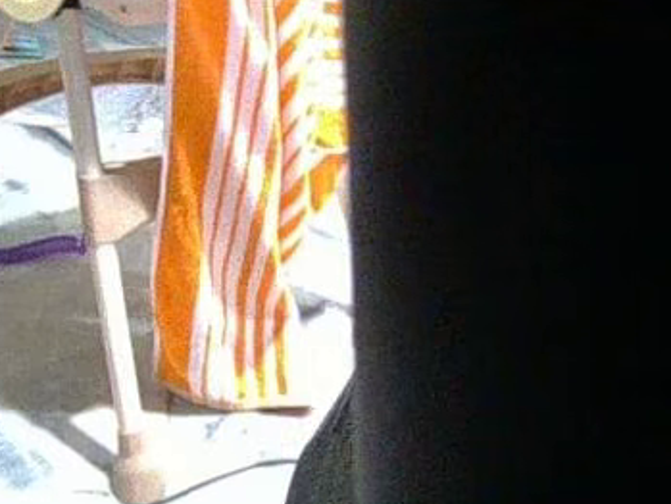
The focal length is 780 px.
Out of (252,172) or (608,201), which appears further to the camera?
(252,172)

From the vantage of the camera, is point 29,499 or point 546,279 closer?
point 546,279

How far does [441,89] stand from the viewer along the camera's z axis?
2.02 inches

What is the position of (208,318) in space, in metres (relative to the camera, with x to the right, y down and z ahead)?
(-0.172, 0.091, 1.113)

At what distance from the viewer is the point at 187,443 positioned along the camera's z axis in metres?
1.134

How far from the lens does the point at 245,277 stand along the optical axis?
1.108 m

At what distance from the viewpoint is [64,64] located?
974mm

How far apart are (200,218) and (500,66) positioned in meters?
1.001

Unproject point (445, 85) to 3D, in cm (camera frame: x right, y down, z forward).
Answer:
(0.7, -1.1, 5.1)

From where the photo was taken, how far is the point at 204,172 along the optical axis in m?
1.004

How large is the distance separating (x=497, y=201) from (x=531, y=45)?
0.034 feet

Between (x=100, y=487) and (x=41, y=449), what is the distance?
0.105 meters

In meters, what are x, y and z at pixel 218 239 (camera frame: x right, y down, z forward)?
(-0.150, -0.018, 1.055)

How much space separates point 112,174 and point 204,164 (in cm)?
11.0

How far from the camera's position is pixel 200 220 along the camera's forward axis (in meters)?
1.036

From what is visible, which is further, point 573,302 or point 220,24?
point 220,24

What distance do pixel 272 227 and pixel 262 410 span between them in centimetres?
30.1

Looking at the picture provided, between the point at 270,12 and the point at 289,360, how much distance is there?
0.523m

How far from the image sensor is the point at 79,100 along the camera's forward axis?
981 mm

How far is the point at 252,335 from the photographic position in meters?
1.164

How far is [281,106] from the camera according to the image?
1.014 metres
